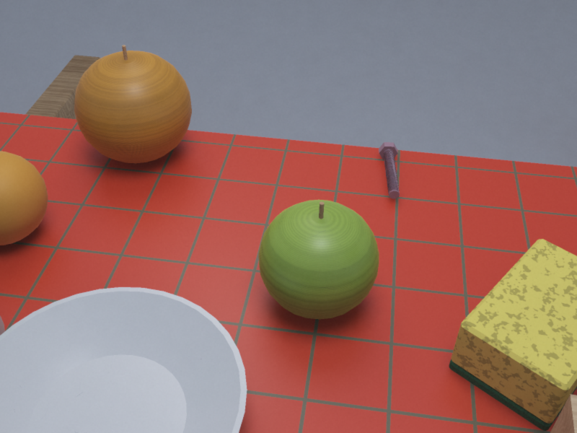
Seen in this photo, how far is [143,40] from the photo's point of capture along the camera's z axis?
260.3cm

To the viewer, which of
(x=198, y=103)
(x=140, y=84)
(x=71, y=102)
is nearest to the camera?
(x=140, y=84)

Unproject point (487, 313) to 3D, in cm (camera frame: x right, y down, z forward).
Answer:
(10.3, 5.0, 33.7)

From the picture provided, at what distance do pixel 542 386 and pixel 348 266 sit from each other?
0.110 m

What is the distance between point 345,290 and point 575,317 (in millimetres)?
119

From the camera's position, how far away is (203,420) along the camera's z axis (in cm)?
32.1

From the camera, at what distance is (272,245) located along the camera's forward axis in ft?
1.162

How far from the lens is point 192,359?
347mm

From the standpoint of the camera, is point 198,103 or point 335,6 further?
point 335,6

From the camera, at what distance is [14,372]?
1.101ft

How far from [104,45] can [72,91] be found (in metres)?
0.728

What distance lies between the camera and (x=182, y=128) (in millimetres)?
472

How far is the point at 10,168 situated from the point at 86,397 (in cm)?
15.4

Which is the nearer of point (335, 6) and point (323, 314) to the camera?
point (323, 314)

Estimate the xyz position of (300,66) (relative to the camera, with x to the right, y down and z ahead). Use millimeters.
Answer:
(45, -568, 2457)

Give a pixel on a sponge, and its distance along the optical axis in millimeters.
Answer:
[525, 336], 326 millimeters

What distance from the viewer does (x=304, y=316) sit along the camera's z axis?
0.364m

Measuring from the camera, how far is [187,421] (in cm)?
32.6
